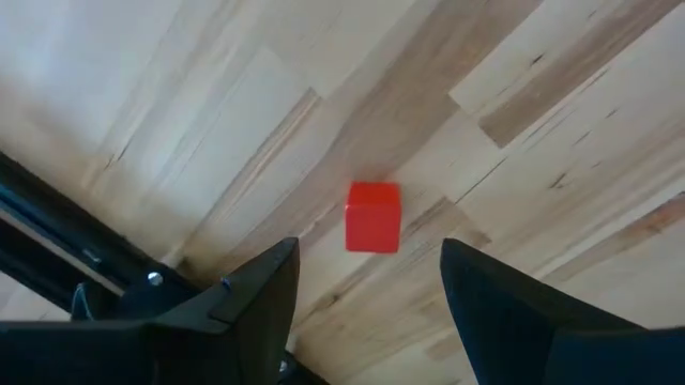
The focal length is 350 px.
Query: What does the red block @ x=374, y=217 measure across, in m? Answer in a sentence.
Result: The red block @ x=374, y=217 is roughly 0.029 meters across.
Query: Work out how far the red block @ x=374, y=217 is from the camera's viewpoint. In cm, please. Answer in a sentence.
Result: The distance from the camera to the red block @ x=374, y=217 is 18.0 centimeters.
